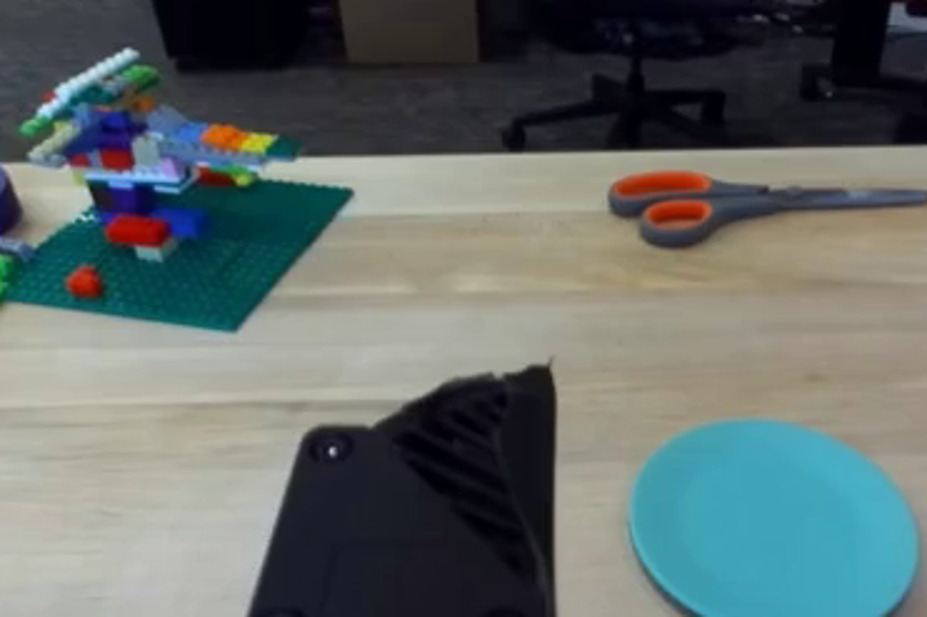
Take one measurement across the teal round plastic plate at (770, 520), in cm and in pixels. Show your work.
Actual size ≈ 11.4 cm
Edges: (630, 529), (915, 529)
Apparent size = 915 − 630 = 285 px
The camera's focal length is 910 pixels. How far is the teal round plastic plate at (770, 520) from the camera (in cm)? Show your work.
Depth = focal length × actual size / apparent size = 910 × 11.4 / 285 = 36.4 cm
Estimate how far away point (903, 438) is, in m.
0.418
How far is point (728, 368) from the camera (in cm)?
46.0
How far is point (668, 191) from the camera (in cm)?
59.2
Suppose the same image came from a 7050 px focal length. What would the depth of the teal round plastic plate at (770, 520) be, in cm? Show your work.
Depth = focal length × actual size / apparent size = 7050 × 11.4 / 285 = 282.0 cm
